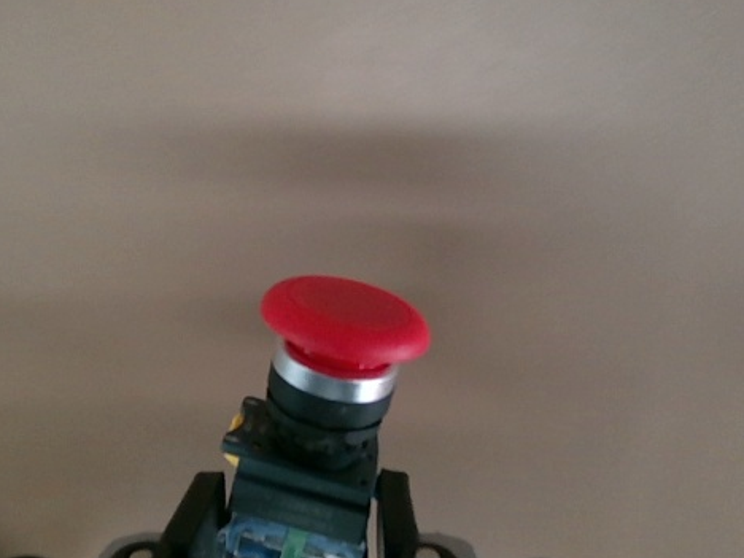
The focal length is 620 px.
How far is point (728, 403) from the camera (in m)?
0.372
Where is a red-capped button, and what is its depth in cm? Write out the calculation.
Pixel: (348, 329)
Endpoints: (260, 309), (426, 346)
Size in pixels = sqrt((426 - 260)**2 + (346 - 309)**2) = 170 px
True size ~ 4.2 cm
Depth = focal length * true size / size in pixels = 620 * 4.2 / 170 = 15.3 cm
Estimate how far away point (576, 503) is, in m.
0.404
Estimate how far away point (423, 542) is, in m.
0.119
